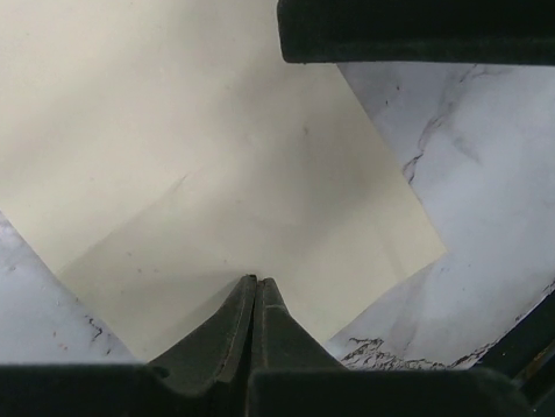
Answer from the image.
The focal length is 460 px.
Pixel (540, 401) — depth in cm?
19.0
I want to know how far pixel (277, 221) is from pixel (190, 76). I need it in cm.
5.3
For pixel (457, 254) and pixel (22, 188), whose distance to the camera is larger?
pixel (457, 254)
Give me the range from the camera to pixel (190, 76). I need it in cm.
14.1
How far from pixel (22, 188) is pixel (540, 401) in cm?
21.5
